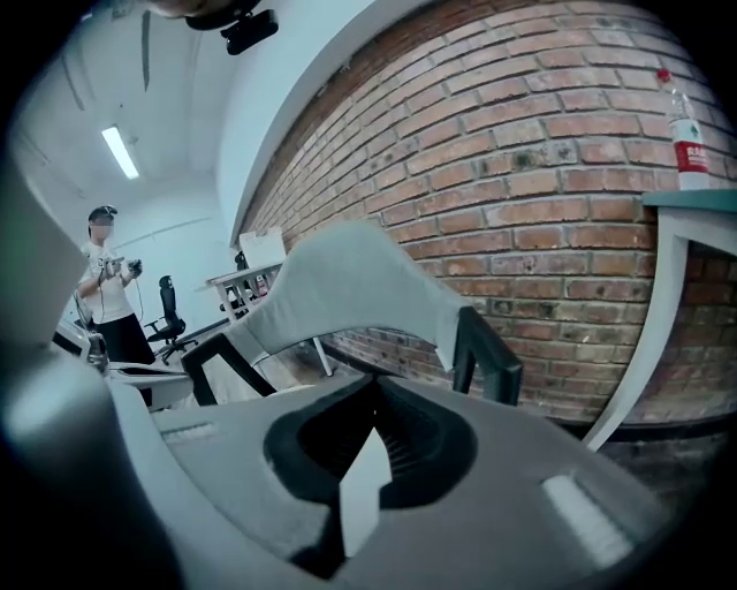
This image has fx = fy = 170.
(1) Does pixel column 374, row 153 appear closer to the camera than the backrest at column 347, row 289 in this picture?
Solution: no
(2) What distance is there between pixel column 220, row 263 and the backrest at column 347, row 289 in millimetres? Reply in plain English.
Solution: The distance of pixel column 220, row 263 from the backrest at column 347, row 289 is about 3653 mm.
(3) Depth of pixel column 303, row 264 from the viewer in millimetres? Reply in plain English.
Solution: Pixel column 303, row 264 lies at roughly 420 mm from the camera.
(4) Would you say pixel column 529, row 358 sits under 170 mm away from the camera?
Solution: no
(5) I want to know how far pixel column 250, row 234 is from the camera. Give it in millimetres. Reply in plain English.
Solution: The camera depth at pixel column 250, row 234 is 881 mm.
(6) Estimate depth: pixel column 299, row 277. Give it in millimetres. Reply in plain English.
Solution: Pixel column 299, row 277 is at a depth of 421 mm.
